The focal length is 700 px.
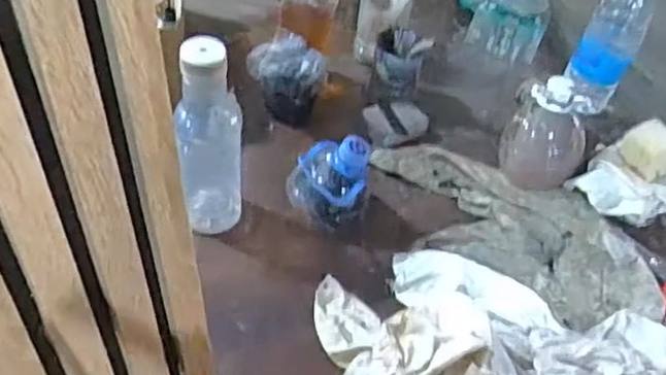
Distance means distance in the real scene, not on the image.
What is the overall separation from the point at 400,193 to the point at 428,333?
0.641 ft

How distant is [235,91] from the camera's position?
2.836 ft

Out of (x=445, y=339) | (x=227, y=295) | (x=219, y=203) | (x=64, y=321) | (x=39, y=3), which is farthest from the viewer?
(x=219, y=203)

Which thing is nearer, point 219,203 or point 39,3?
point 39,3

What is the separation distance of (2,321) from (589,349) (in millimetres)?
494

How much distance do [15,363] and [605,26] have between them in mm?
762

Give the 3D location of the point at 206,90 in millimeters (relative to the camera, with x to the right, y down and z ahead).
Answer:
(-110, -85, 607)

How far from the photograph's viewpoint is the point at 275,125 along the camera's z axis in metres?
0.848

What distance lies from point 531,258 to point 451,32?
17.12 inches

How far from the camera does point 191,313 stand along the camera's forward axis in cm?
40.7

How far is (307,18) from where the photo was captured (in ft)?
2.674

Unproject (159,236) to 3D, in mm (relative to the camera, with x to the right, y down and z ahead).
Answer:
(-90, 25, 361)

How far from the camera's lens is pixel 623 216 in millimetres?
779

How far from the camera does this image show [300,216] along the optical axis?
0.745 m

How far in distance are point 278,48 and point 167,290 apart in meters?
0.491

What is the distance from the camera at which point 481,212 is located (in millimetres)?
773

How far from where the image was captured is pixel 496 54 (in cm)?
97.7

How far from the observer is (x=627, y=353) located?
24.26 inches

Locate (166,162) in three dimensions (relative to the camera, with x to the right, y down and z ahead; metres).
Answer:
(-0.079, -0.012, 0.331)

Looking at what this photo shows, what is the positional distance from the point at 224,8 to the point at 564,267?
60.1cm

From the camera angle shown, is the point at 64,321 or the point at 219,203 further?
the point at 219,203

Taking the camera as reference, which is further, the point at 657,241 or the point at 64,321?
the point at 657,241

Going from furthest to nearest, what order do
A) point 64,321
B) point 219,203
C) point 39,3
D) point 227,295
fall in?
point 219,203, point 227,295, point 64,321, point 39,3
